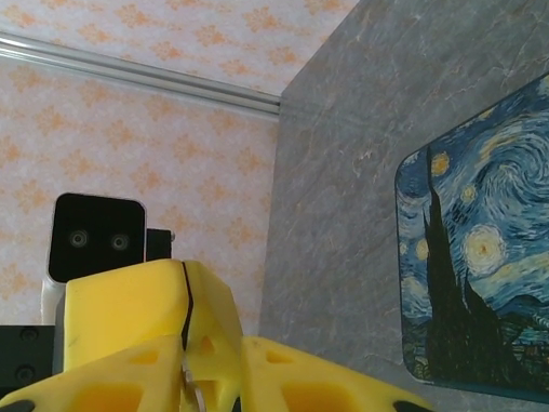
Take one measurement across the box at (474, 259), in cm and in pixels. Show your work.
True size ~ 12.8 cm
Edges: (474, 116), (474, 390)
Size in pixels = 390 - 116 = 274 px
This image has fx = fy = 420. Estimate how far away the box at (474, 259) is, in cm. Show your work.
Distance = focal length * true size / size in pixels = 420 * 12.8 / 274 = 19.6 cm
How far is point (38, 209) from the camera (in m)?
0.715
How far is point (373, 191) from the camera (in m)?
0.423
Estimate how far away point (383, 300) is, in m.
0.377
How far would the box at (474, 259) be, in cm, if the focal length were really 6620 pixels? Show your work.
Distance = focal length * true size / size in pixels = 6620 * 12.8 / 274 = 309.3 cm
